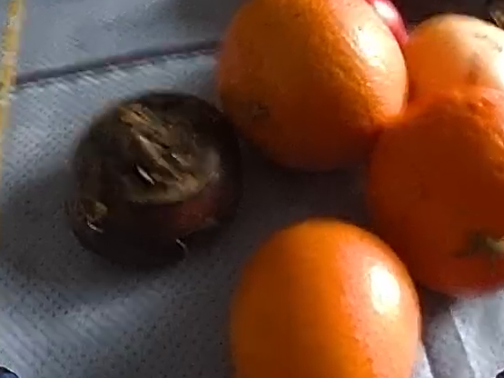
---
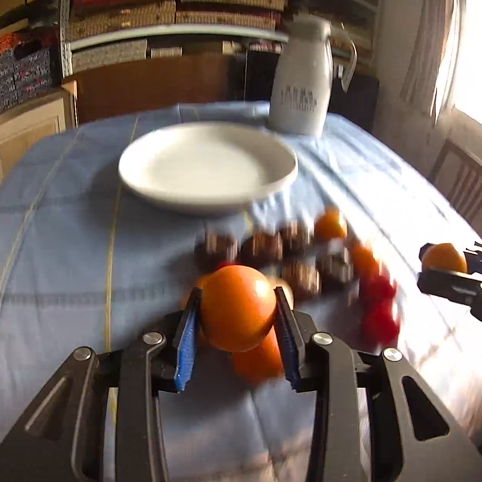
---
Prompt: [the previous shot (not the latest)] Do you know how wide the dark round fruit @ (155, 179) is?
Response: 3.8 cm

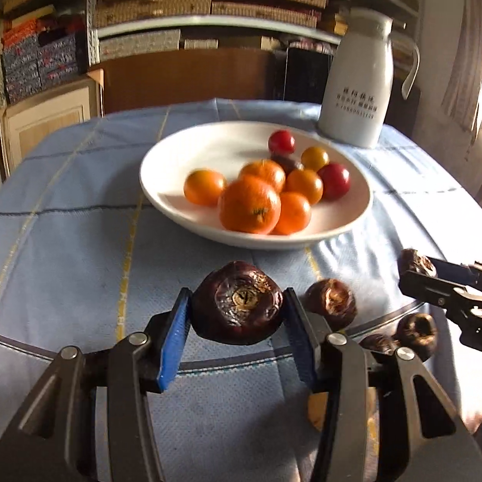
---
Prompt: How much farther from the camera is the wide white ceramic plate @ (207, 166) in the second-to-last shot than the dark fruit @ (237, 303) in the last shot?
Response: 24.9 cm

